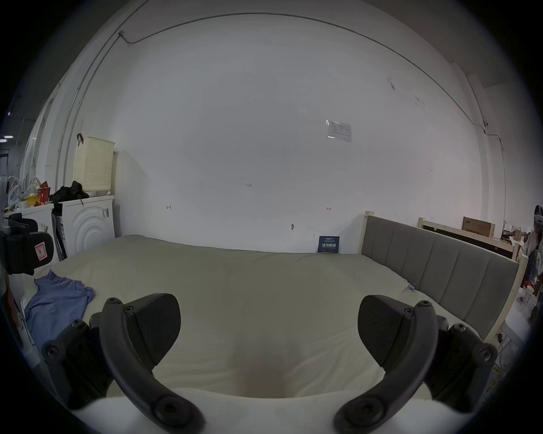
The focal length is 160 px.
Given pixel <302, 173> and pixel <213, 258>, the farther one from the lens is pixel <302, 173>.
Relative to the camera, pixel <290, 194> sits at a depth of 114.0 cm.
The camera is separated from pixel <201, 170> by 107.9 cm.
The camera's distance to pixel <295, 114> comes out to 105.4 cm.
